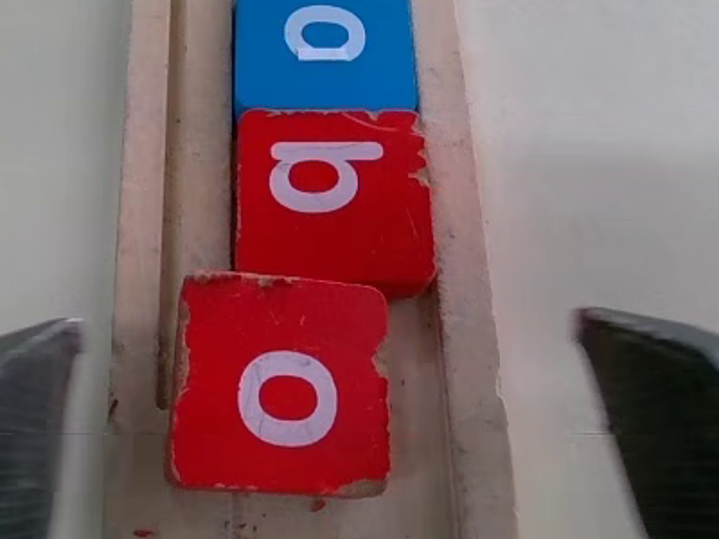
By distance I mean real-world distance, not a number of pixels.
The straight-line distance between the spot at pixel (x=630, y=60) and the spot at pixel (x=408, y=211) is 5.9 cm.
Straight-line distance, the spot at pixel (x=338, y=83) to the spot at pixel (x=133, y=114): 3.5 cm.
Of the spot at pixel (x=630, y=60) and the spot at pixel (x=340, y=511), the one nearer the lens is the spot at pixel (x=340, y=511).
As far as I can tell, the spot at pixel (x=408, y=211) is 11.1 cm from the camera.
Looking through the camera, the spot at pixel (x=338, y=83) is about 12.1 cm away.
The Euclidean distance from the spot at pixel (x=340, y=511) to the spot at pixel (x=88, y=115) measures 7.9 cm.
